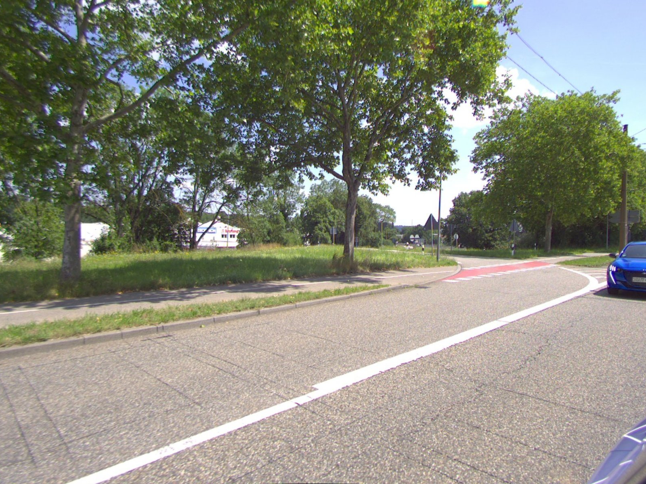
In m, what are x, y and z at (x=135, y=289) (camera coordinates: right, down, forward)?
(-4.67, 1.14, 9.86)

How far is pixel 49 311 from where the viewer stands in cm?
712

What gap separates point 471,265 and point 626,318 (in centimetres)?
1391

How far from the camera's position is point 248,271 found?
13.2m

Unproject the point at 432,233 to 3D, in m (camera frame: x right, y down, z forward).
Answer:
(7.00, -0.55, 25.89)

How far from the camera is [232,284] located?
1166 cm

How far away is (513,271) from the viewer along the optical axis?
18.2 m

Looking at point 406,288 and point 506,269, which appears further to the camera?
point 506,269

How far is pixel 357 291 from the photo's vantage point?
404 inches

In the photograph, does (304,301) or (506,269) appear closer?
(304,301)

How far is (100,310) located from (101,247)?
23.2 metres

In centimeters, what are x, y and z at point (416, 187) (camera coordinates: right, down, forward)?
(468, -265, 2031)

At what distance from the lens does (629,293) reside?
11093 mm

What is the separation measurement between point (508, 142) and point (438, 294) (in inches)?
1513

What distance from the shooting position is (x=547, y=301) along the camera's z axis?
31.4ft

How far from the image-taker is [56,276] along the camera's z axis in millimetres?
9044

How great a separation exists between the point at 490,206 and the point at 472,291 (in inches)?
1195

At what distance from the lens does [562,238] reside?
57.9 metres

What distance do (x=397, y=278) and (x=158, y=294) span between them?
322 inches

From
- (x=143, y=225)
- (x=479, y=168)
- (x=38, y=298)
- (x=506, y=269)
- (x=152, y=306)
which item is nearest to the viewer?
(x=152, y=306)

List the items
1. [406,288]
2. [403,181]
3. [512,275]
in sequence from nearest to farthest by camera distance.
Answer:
[406,288], [512,275], [403,181]

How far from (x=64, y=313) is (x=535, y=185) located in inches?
1536
